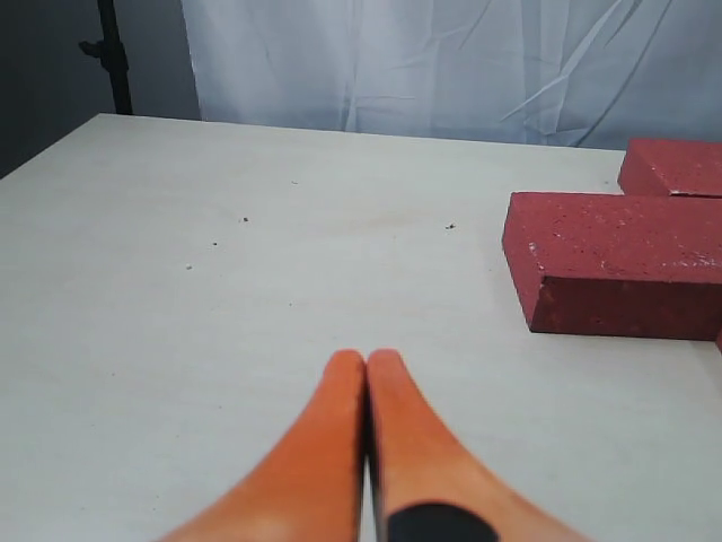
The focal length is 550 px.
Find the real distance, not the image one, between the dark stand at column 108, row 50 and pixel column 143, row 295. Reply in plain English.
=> Estimated: 44.3 cm.
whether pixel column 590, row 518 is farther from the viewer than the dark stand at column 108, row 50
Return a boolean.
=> false
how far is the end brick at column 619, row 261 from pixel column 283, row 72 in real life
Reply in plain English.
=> Just about 49.5 cm.
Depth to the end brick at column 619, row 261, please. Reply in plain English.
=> The depth is 37.7 cm.
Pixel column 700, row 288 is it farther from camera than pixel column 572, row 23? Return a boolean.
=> false
